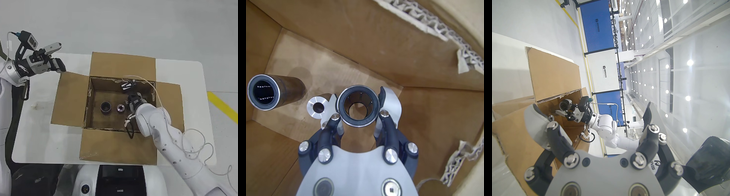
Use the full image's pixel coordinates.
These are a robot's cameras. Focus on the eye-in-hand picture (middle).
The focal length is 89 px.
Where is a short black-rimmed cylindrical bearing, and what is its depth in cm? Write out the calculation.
Pixel: (357, 121)
Edge pixels: (349, 87), (368, 125)
Apparent size = sqrt((368 - 349)^2 + (125 - 87)^2) = 42 px
Actual size: about 4.9 cm
Distance = focal length * actual size / apparent size = 89 * 4.9 / 42 = 10.4 cm
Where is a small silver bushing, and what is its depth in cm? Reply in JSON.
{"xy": [318, 107], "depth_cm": 14.6}
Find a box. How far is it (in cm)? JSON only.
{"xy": [357, 37], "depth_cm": 8.7}
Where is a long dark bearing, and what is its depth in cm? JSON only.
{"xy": [263, 91], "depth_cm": 12.6}
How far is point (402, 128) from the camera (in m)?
0.145
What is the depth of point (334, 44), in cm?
13.8
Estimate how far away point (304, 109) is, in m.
0.187
